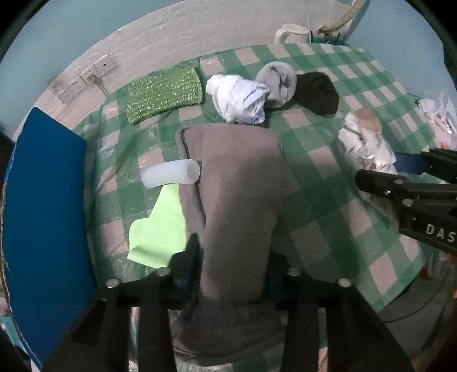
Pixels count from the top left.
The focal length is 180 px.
Q: Cropping away the lower part of the picture bit by bit, which of the white tube at (171,177) or the grey sock ball at (278,80) is the last to remain? Answer in JSON.
A: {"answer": "the grey sock ball"}
Q: Would the black sock ball at (317,91) get closer to the centre if the camera's view shifted right? Answer in JSON.
A: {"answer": "yes"}
